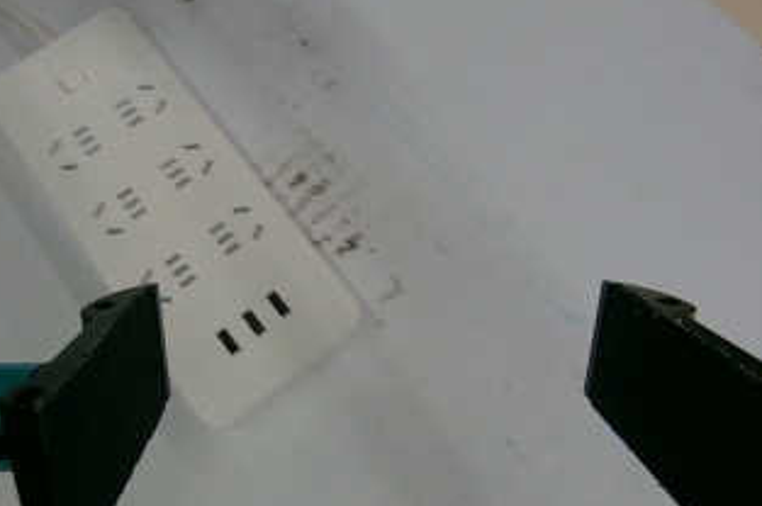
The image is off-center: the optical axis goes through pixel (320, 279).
Locate the power strip in 3D relative to the camera. Output x, y, z in mm, where the axes are x right, y down, z forward. -> [-71, -34, 252]
